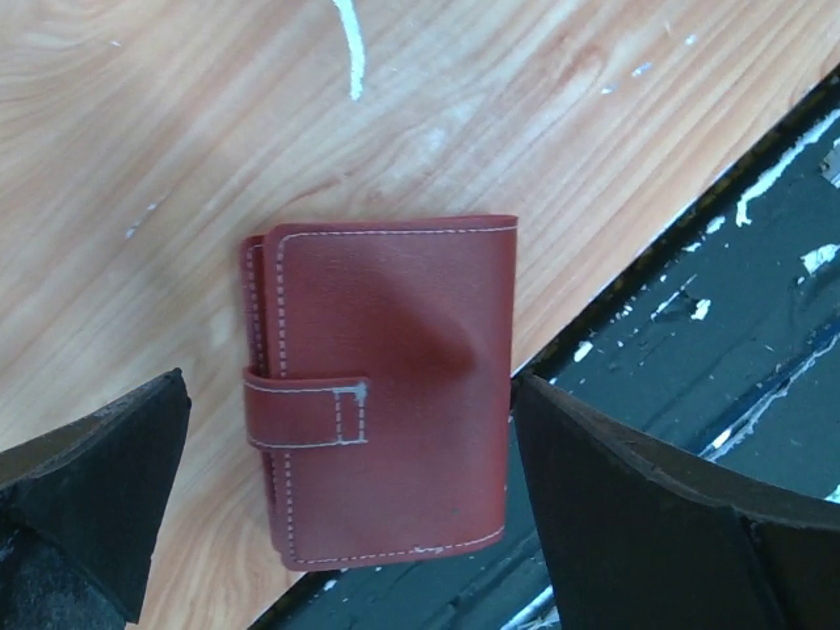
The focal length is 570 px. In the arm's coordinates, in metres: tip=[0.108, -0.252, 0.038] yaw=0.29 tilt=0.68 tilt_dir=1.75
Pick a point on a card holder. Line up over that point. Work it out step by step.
Card holder: pixel (387, 381)
Spot straight below the gripper: (350, 383)
Gap right in the image ≈ 0.010 m
Gap up in the image ≈ 0.000 m
Image right, in the arm's axes = (cos(yaw), sin(yaw)) = (cos(0.29), sin(0.29)) = (0.958, 0.286)
Image up, in the arm's axes = (-sin(yaw), cos(yaw)) = (-0.286, 0.958)
Move = gap right * image right + gap up * image up = 0.010 * (0.958, 0.286) + 0.000 * (-0.286, 0.958) = (0.010, 0.003) m
New position = tip + move = (0.108, -0.252) + (0.010, 0.003) = (0.118, -0.249) m
Length of the move = sqrt(0.010^2 + 0.003^2) = 0.010 m
Lined up already (within 0.02 m)? 0.010 < 0.02, so yes
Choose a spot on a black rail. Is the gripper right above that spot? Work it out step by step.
Black rail: pixel (734, 341)
Spot straight below the gripper: (350, 383)
Gap right in the image ≈ 0.135 m
Gap up in the image ≈ 0.002 m
Image right, in the arm's axes = (cos(yaw), sin(yaw)) = (cos(0.29), sin(0.29)) = (0.958, 0.286)
Image up, in the arm's axes = (-sin(yaw), cos(yaw)) = (-0.286, 0.958)
Move = gap right * image right + gap up * image up = 0.135 * (0.958, 0.286) + 0.002 * (-0.286, 0.958) = (0.129, 0.041) m
New position = tip + move = (0.108, -0.252) + (0.129, 0.041) = (0.237, -0.211) m
Length of the move = sqrt(0.129^2 + 0.041^2) = 0.135 m
Lined up (within 0.02 m)? 0.135 >= 0.02, so no
